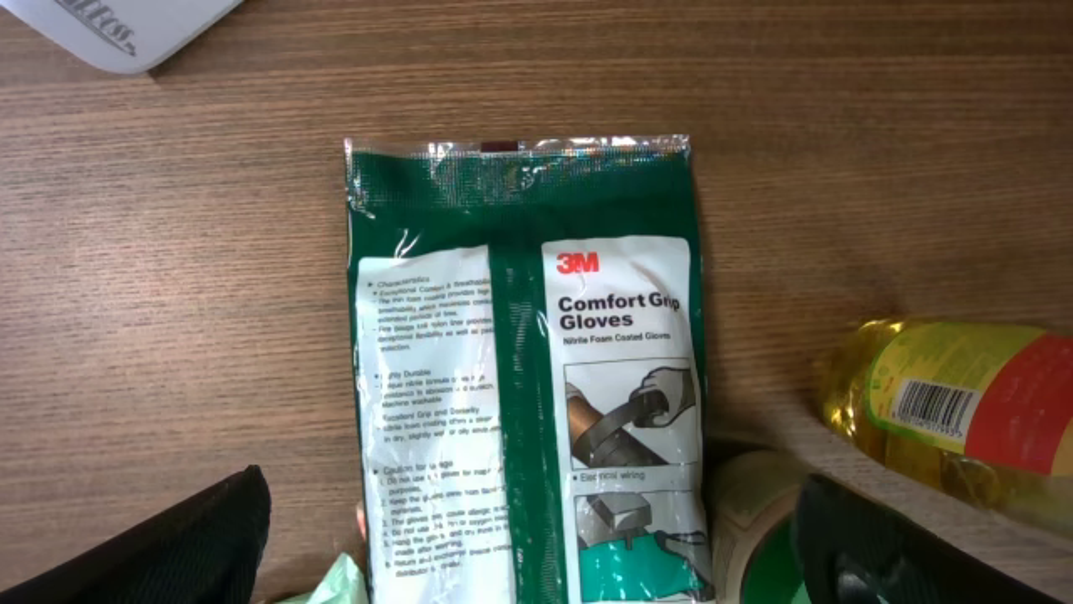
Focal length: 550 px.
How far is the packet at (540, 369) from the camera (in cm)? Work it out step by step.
True size ≈ 13.1 cm
Edges: (356, 377), (703, 363)
Size in the image = √((703 − 356)² + (377 − 363)²) = 347 px
Distance from the camera = focal length × true size ÷ size in the image = 550 × 13.1 ÷ 347 = 20.8 cm
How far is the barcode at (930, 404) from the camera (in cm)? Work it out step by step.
True size ≈ 2.5 cm
Edges: (899, 395), (972, 416)
Size in the image = √((972 − 899)² + (416 − 395)²) = 76 px
Distance from the camera = focal length × true size ÷ size in the image = 550 × 2.5 ÷ 76 = 18.1 cm
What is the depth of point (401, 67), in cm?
22.6
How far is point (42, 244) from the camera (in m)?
0.219
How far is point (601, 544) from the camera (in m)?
0.194
